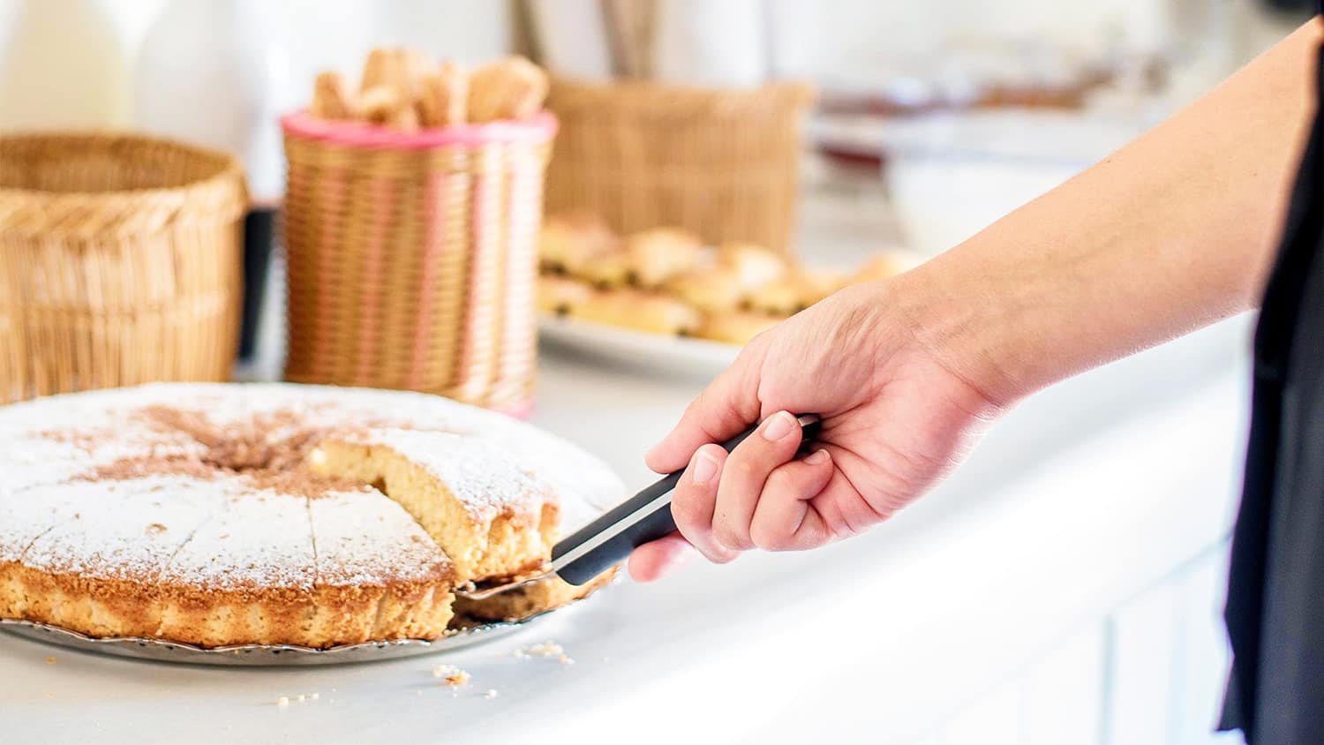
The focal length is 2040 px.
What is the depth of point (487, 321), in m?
1.09
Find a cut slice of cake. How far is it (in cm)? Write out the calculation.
Pixel: (455, 493)
Edges: (333, 435), (552, 541)
Span in the image = sqrt((552 - 333)**2 + (541 - 435)**2) = 243 px
Real span ~ 10.1 cm
Distance from the camera = focal length * real span / span in the image = 2040 * 10.1 / 243 = 84.8 cm
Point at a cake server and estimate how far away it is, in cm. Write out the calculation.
Pixel: (620, 528)
Edges: (463, 597), (816, 414)
Span in the image = sqrt((816 - 463)**2 + (597 - 414)**2) = 398 px
Real span ~ 15.8 cm
Distance from the camera = focal length * real span / span in the image = 2040 * 15.8 / 398 = 81.0 cm
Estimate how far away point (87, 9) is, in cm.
117.1
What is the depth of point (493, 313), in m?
1.09
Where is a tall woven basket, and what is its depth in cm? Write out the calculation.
Pixel: (415, 256)
Edges: (386, 129), (449, 395)
Span in the image = sqrt((449 - 386)**2 + (395 - 129)**2) = 273 px
Real span ~ 14.3 cm
Distance from the camera = focal length * real span / span in the image = 2040 * 14.3 / 273 = 106.9 cm
